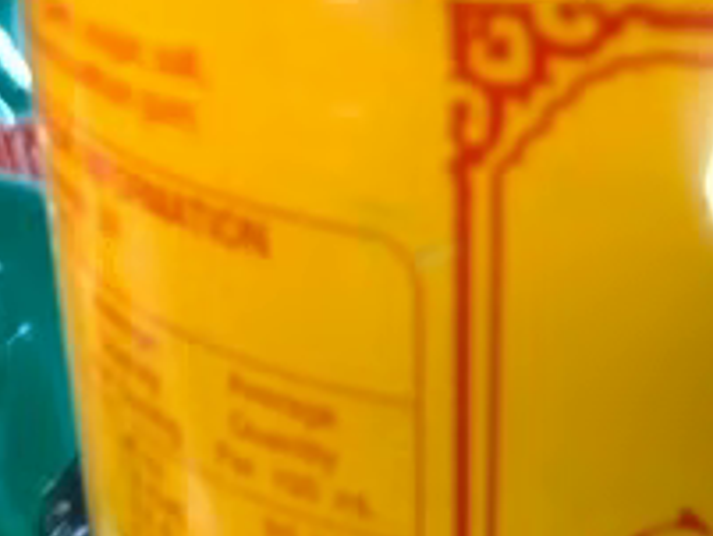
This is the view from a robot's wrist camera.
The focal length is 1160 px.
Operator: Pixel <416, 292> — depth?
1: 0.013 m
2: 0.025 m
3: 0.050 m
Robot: 3
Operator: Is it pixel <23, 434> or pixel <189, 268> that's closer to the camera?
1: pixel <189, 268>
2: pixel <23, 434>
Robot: 1
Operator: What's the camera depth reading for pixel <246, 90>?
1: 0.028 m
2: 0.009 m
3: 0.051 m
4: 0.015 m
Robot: 3
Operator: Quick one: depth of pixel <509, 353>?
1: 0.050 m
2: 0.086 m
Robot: 1
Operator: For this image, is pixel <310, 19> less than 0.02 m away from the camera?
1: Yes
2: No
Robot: 2
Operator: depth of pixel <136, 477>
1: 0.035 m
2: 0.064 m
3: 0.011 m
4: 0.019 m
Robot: 2
